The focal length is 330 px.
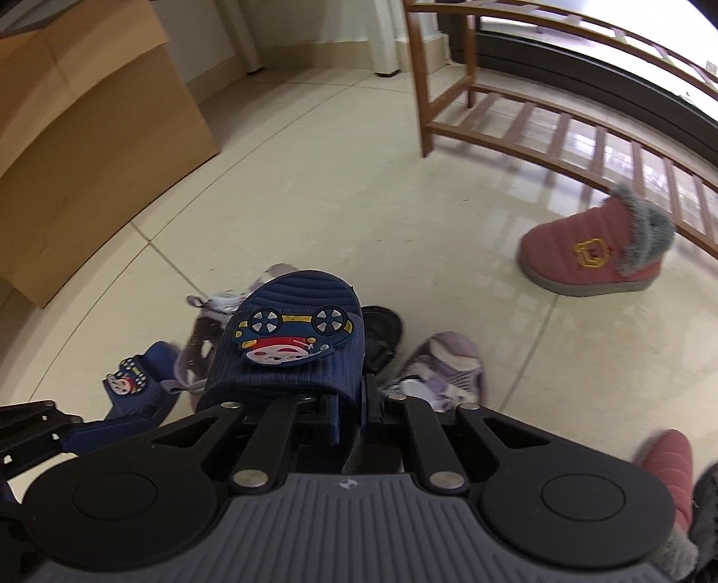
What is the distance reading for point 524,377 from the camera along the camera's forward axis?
287 millimetres

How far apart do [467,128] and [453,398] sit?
1.302 ft

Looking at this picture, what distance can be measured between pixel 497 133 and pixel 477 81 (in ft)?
0.95

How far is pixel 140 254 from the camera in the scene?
521mm

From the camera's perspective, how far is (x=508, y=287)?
0.34 meters

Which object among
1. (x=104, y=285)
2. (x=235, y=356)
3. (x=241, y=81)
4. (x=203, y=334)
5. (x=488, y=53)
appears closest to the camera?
(x=235, y=356)

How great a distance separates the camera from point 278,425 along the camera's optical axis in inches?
3.02

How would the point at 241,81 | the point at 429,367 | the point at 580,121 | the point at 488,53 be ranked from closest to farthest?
the point at 429,367 < the point at 580,121 < the point at 488,53 < the point at 241,81

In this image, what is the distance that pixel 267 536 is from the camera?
0.138 ft

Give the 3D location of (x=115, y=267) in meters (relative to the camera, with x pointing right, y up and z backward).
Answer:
(-0.451, 0.067, -0.525)

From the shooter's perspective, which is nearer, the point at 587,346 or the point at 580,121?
the point at 587,346

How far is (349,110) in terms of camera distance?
633 millimetres

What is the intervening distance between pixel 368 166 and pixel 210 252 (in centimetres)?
28.0

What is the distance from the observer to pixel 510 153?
394 mm

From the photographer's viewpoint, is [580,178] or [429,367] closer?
[429,367]

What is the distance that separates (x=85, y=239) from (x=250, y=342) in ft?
2.26

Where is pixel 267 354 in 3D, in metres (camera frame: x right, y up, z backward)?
(-0.029, -0.018, -0.114)

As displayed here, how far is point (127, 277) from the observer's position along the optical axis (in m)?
0.50

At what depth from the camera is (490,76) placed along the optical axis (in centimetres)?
64.1

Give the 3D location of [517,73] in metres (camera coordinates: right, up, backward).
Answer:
(0.424, 0.580, -0.621)

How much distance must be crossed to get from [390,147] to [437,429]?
537 millimetres

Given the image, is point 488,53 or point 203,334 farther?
point 488,53

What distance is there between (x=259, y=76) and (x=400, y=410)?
4.083 feet
